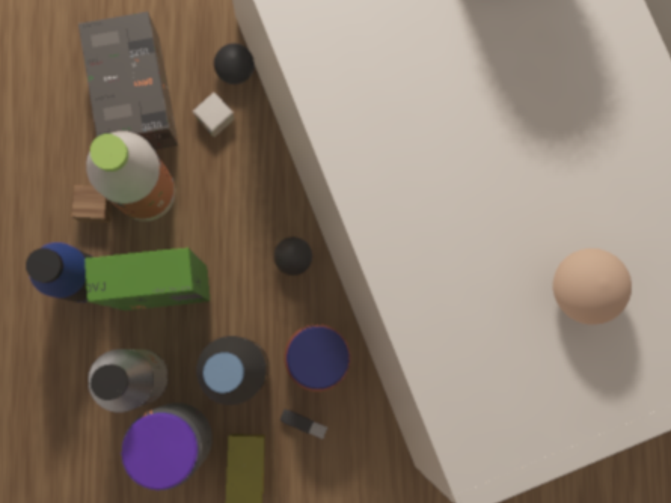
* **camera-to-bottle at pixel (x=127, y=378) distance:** 79 cm
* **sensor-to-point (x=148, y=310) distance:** 97 cm
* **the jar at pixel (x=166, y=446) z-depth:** 83 cm
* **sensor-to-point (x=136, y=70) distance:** 91 cm
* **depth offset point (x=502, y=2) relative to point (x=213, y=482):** -20 cm
